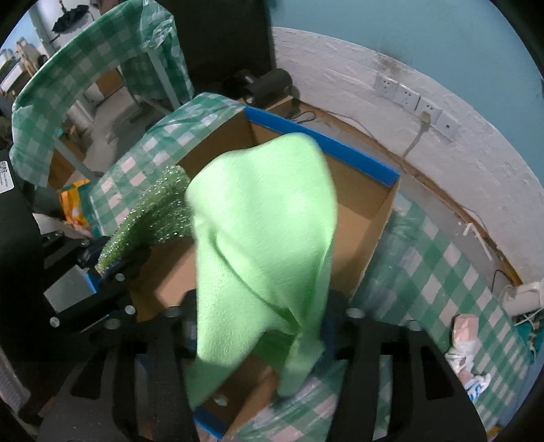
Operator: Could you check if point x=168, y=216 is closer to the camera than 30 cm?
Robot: Yes
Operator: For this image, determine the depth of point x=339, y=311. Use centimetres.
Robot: Around 8.1 cm
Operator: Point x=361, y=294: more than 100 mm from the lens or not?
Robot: Yes
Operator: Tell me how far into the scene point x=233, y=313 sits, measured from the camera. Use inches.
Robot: Around 3.0 in
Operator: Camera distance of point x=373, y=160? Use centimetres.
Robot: Around 19.3 cm
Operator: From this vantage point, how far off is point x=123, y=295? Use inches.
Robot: Around 4.4 in
